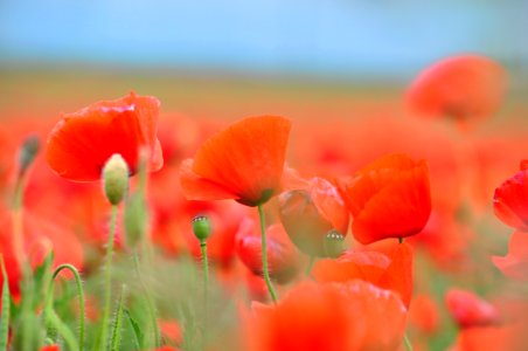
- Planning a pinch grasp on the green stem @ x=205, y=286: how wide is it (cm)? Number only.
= 0.2
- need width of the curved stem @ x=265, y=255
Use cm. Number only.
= 0.2
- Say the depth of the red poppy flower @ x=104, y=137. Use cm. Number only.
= 84.3
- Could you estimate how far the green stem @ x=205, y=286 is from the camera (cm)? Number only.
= 79.6
